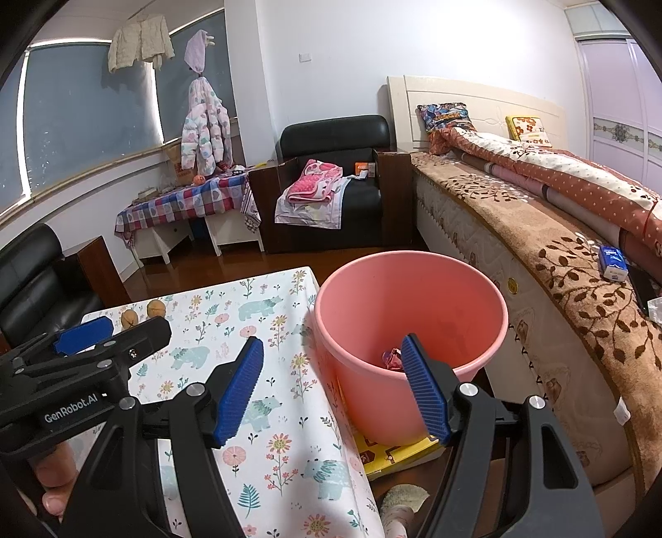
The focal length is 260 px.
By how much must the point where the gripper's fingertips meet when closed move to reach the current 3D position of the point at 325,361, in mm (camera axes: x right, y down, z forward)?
(-9, 60, 137)

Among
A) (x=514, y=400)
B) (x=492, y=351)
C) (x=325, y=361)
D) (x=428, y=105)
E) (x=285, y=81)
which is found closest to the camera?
(x=492, y=351)

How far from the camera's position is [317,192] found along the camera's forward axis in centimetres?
129.0

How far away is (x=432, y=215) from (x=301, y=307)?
0.941 meters

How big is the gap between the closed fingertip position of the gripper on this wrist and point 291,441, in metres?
0.126

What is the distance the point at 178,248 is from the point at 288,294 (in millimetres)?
2137

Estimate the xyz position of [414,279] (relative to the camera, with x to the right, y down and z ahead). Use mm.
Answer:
(125, 11, 373)

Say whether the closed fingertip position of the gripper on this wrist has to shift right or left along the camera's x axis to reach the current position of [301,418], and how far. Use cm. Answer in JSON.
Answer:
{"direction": "left", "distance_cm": 2.9}

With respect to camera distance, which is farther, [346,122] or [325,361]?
[346,122]

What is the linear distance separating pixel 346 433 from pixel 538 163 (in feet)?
2.876

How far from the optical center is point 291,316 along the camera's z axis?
32.2cm

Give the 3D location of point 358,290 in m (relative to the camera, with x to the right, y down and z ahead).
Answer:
(0.036, 0.026, 0.361)

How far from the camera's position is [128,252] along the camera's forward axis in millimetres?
1684

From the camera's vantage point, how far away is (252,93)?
1.574 m

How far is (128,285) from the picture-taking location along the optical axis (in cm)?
157.0

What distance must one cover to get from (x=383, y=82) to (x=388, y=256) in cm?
190.3

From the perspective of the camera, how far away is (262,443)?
18.3 cm

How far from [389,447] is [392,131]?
193.2 centimetres

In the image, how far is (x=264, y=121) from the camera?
5.592 feet

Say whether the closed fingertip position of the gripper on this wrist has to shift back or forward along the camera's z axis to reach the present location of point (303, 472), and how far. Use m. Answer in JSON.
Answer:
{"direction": "forward", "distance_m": 0.025}

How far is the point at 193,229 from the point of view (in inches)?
81.55

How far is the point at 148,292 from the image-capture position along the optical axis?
1444mm

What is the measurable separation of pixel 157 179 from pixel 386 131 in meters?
2.156

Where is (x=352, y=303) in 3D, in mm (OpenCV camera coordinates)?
(28, 44, 358)

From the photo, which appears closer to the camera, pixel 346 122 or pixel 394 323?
pixel 394 323

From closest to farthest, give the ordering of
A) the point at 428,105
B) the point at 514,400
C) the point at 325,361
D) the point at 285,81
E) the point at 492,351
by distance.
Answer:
the point at 492,351, the point at 325,361, the point at 514,400, the point at 428,105, the point at 285,81

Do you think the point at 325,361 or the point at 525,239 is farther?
the point at 525,239
